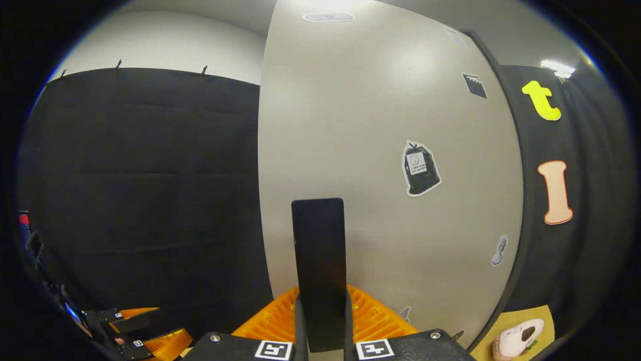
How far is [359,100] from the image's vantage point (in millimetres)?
157

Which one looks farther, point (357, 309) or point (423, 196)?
point (423, 196)

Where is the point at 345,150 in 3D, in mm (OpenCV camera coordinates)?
(19, -26, 157)

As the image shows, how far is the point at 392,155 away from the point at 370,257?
3.55 inches

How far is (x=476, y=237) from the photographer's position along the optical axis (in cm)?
12.4

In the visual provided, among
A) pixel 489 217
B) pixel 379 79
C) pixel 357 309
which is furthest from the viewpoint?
pixel 379 79

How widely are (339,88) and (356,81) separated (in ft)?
0.055

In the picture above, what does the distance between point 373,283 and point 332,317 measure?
0.051 m

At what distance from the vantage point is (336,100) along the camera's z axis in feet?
0.531

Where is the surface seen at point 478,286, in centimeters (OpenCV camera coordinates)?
(13.7, 10.1, 11.8)

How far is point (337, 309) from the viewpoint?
108mm

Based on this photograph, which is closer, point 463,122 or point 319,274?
point 319,274

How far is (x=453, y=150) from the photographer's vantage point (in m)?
0.134

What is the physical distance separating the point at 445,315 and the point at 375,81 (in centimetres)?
24.4

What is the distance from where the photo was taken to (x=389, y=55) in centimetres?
15.2

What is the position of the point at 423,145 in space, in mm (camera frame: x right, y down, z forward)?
(77, -31, 141)

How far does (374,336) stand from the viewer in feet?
0.224

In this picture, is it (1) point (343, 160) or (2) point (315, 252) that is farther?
(1) point (343, 160)

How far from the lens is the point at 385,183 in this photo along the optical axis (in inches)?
5.80

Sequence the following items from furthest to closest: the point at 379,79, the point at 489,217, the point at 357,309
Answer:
1. the point at 379,79
2. the point at 489,217
3. the point at 357,309

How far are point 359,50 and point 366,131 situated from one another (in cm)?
10.2

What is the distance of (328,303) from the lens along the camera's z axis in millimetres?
108

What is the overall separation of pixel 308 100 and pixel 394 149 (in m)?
0.087
